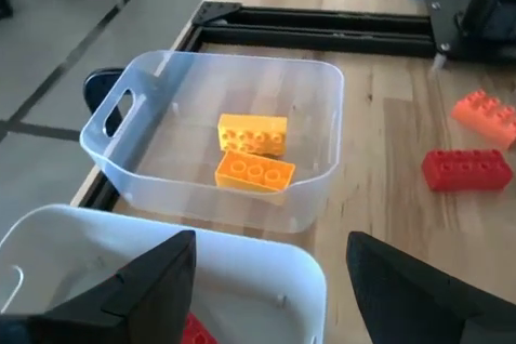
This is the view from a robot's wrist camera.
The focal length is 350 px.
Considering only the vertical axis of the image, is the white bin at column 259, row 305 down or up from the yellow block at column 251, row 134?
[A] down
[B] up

[A]

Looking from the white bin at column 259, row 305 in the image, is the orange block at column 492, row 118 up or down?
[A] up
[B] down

[A]

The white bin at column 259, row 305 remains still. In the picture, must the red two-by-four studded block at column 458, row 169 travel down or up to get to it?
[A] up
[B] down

[B]

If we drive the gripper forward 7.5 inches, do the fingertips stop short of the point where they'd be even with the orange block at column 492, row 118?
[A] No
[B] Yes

[B]

